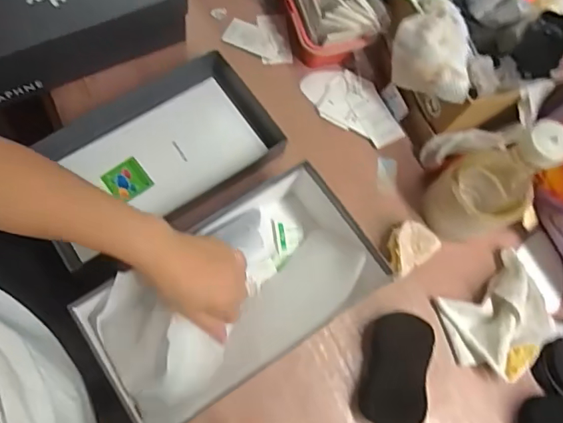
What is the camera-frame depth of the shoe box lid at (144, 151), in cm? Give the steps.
Edge pixels: (78, 176), (226, 60)
Real span across the line of sight ≈ 24.1 cm
Span in the image = sqrt((226 - 78)^2 + (176 - 60)^2) = 188 px
Focal length ≈ 480 px
Distance = focal length * real span / span in the image = 480 * 24.1 / 188 = 61.5 cm
